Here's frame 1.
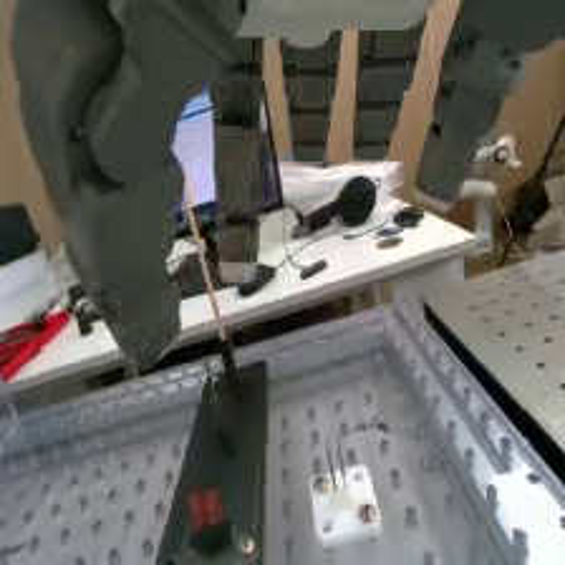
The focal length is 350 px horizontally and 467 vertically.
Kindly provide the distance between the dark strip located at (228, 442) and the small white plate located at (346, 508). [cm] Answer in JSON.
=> {"estimate_cm": 11.3}
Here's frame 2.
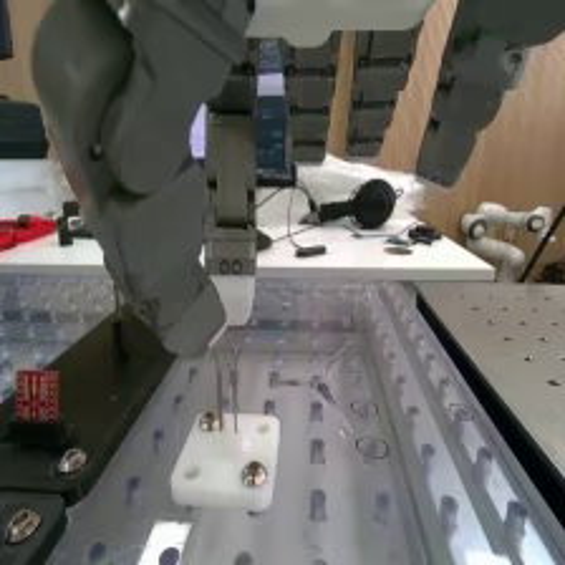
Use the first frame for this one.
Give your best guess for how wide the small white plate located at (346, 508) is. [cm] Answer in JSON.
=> {"estimate_cm": 3.9}
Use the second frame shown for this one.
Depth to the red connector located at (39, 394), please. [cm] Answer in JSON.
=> {"estimate_cm": 15.3}
